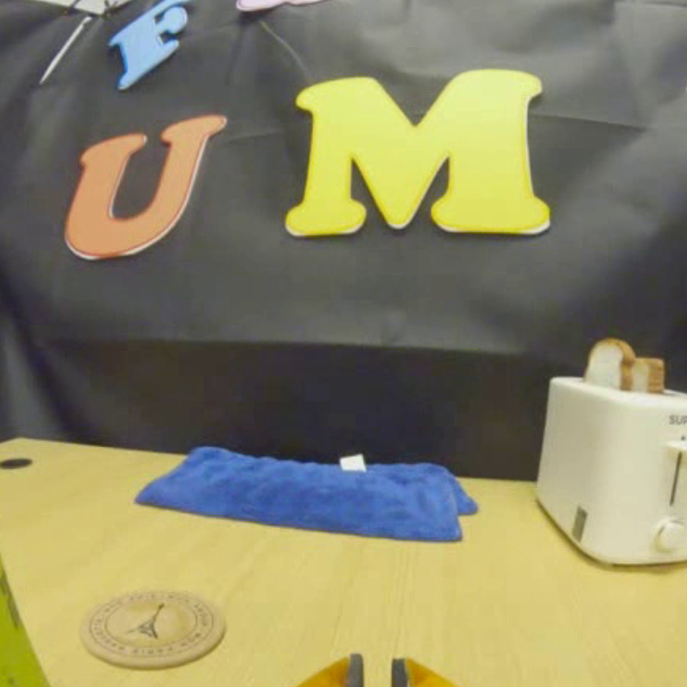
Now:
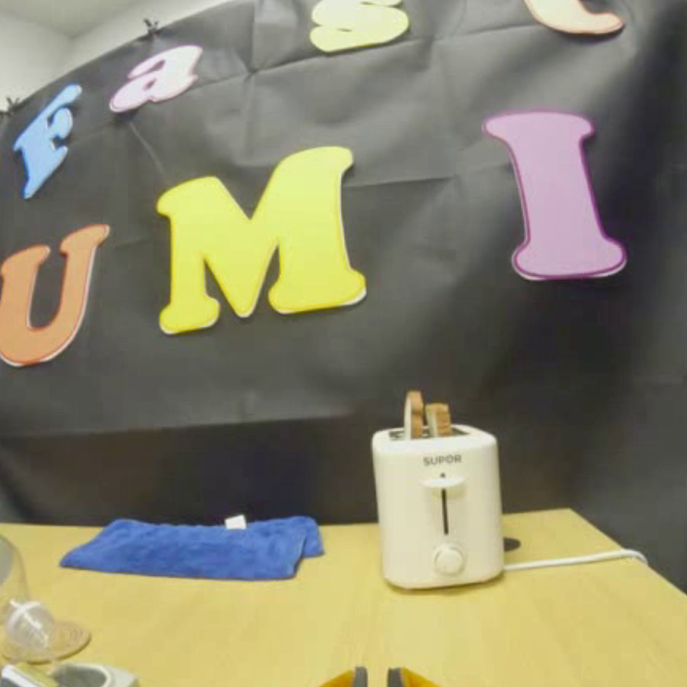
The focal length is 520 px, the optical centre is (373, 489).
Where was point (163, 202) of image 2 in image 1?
[304, 97]
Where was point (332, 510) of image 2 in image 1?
[466, 460]
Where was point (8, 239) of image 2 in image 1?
[94, 128]
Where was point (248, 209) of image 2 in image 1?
[413, 116]
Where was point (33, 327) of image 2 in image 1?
[117, 218]
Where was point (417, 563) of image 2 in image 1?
[631, 535]
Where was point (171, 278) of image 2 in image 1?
[307, 176]
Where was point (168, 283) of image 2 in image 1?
[302, 181]
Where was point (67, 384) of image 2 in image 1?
[153, 282]
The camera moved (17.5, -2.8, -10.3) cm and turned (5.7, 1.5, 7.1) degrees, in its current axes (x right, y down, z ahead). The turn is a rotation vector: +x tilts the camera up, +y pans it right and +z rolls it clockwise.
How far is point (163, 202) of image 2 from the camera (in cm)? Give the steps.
Same point in image 1: (304, 97)
Lens distortion: too large to triangulate
Estimated depth ≈ 77.2 cm
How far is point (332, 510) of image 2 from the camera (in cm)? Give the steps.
Same point in image 1: (466, 460)
Lens distortion: small
With the camera's turn undone = (466, 460) rotated by (-5.7, -1.5, -7.1) degrees = (451, 501)
Shift in x = 451 - 332 = 119 px
Pixels from centre = 451 - 373 = 78 px
Depth = (focal length * move right - pixels from centre * move ahead) / shift = (520 * 17.5 - 78 * (-10.3)) / 119 = (9100 - (-803.4)) / 119 = 9903.4 / 119 = 83.2 cm
